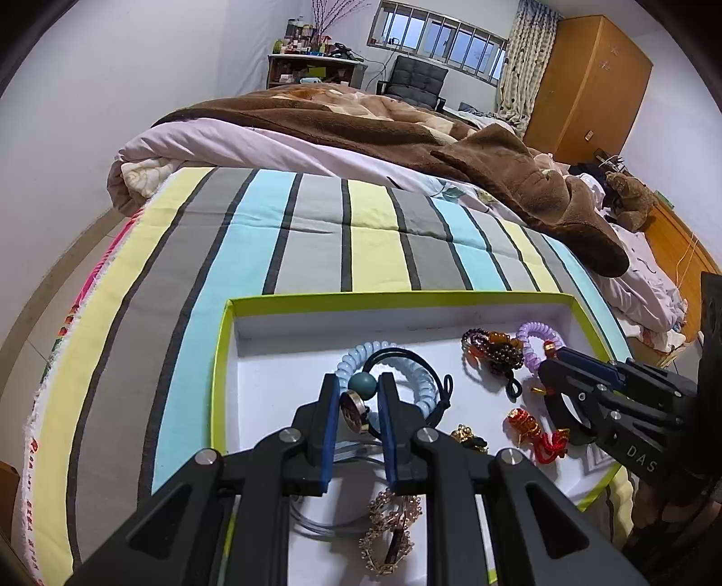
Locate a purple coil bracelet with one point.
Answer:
(537, 338)

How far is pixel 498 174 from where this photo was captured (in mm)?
526

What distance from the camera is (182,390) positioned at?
4.73 inches

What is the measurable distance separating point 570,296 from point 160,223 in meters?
0.373

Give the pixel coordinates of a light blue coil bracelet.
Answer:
[422,392]

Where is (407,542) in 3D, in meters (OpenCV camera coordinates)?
(0.023, 0.107, 0.093)

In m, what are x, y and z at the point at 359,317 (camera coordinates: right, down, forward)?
(0.002, 0.004, 0.153)

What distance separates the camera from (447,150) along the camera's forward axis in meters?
0.545

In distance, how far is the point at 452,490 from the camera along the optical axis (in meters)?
0.055

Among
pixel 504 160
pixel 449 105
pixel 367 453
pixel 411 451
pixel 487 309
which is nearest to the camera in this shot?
pixel 411 451

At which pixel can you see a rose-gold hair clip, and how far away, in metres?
[391, 528], 0.096 metres

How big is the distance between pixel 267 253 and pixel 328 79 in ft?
8.034

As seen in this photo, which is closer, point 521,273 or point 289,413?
point 289,413

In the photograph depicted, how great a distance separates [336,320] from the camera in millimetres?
150

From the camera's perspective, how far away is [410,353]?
0.150m

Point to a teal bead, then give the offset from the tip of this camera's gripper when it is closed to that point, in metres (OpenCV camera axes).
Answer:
[362,386], offset (0.003, 0.000, -0.006)

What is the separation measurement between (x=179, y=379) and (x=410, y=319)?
13.7 centimetres

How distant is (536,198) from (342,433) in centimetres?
61.9

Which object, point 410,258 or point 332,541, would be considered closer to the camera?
point 332,541

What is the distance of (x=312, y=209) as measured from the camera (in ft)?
0.779

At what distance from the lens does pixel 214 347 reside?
0.140m

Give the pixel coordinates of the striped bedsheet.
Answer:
(316, 226)
